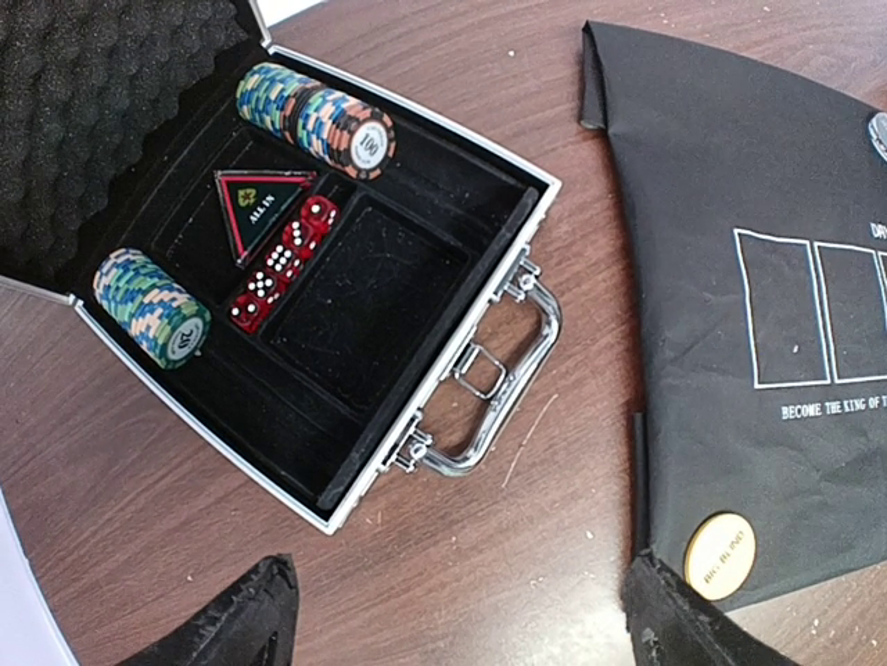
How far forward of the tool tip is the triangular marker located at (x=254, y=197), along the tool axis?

About 19.3 cm

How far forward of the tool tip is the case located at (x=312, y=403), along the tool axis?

About 13.1 cm

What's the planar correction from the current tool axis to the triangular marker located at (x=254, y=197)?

Left: 12.1 cm / up: 6.2 cm

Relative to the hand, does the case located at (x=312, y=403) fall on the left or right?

Left

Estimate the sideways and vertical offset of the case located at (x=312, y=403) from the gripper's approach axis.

Left: 7.6 cm / down: 3.6 cm

